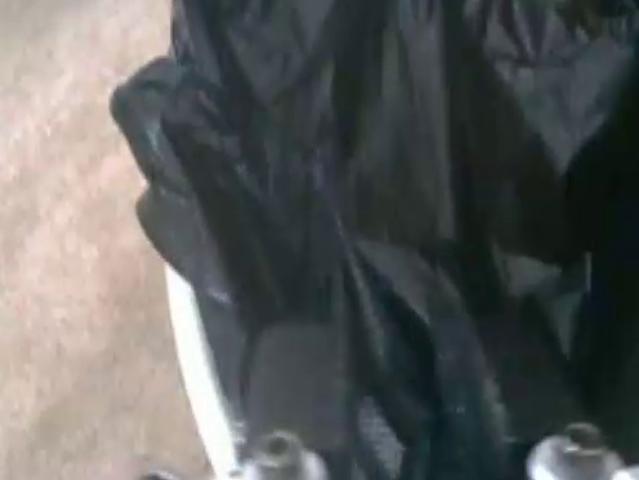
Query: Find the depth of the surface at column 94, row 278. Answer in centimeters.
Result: 74.5 centimeters
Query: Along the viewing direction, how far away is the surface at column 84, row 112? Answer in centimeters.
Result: 88.5 centimeters
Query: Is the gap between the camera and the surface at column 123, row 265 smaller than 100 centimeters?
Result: Yes
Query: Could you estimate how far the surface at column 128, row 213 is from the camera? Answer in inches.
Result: 30.3 inches
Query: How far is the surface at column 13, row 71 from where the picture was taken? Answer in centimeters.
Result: 99.0 centimeters
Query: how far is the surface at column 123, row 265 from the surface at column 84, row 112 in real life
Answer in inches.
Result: 9.2 inches
